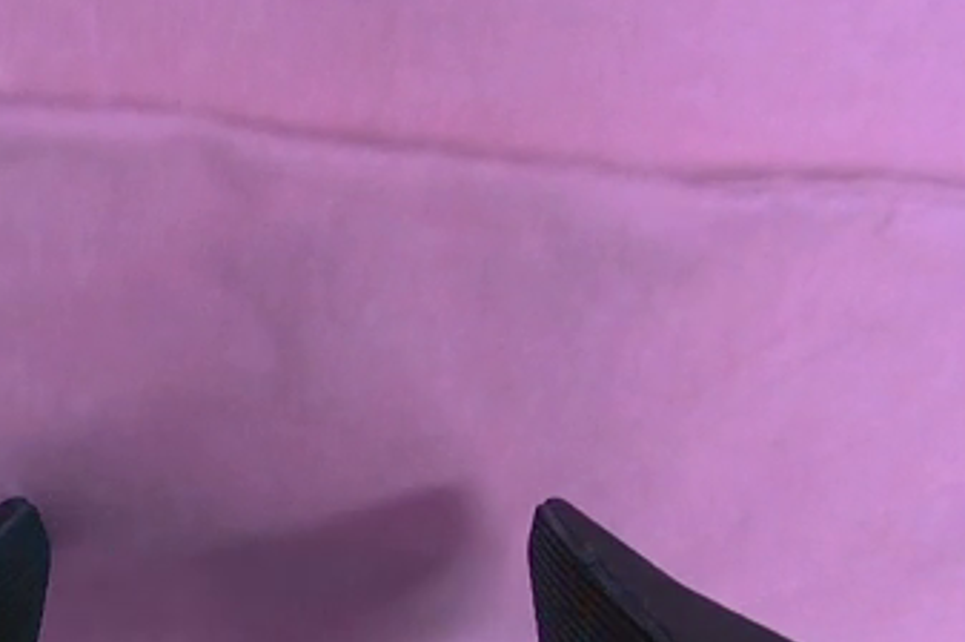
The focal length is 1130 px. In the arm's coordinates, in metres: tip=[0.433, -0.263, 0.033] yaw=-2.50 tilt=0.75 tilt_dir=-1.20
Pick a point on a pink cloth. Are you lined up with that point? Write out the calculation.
Pink cloth: at (731, 73)
Going straight down, the gripper lands at: (261, 502)
Gap right in the picture ~ 0.071 m
Gap up in the picture ~ 0.062 m
Picture right, in the arm's axes = (cos(yaw), sin(yaw)) = (cos(-2.50), sin(-2.50)) = (-0.801, -0.598)
Picture up, in the arm's axes = (-sin(yaw), cos(yaw)) = (0.598, -0.801)
Move = gap right * picture right + gap up * picture up = 0.071 * (-0.801, -0.598) + 0.062 * (0.598, -0.801) = (-0.020, -0.092) m
New position = tip + move = (0.433, -0.263) + (-0.020, -0.092) = (0.413, -0.355) m
Length of the move = sqrt((-0.020)**2 + (-0.092)**2) = 0.094 m
Lined up (within 0.02 m)? 0.094 >= 0.02, so no
